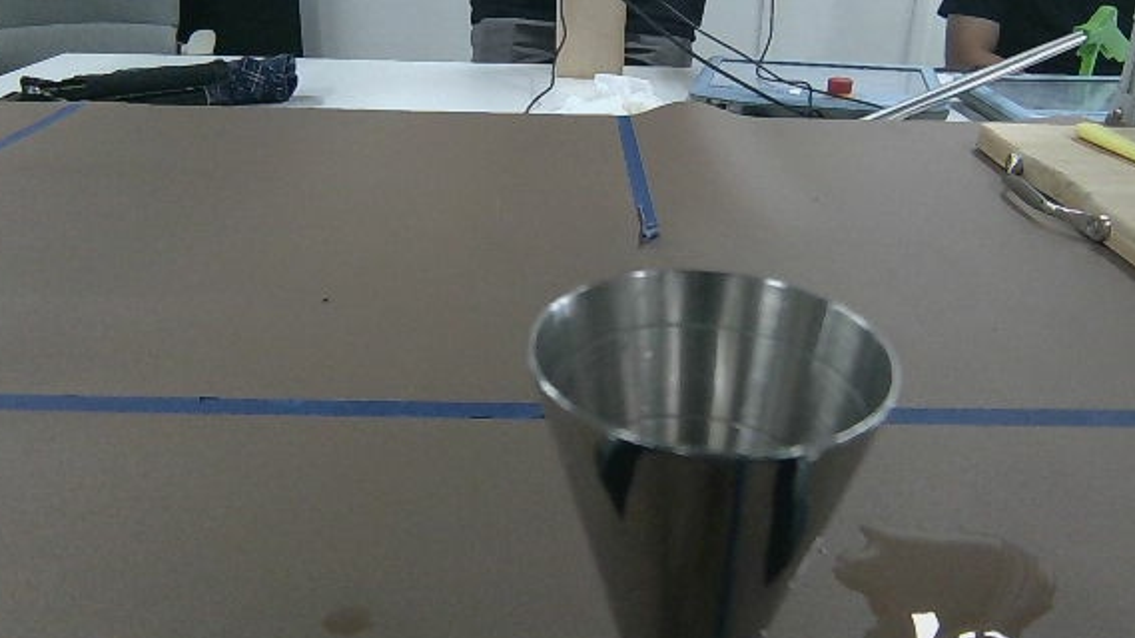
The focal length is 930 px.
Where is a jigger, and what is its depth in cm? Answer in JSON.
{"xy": [717, 401], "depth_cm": 14.4}
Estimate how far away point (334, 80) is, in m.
1.23
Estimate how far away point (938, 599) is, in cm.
24.1
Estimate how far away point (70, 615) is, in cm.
23.0
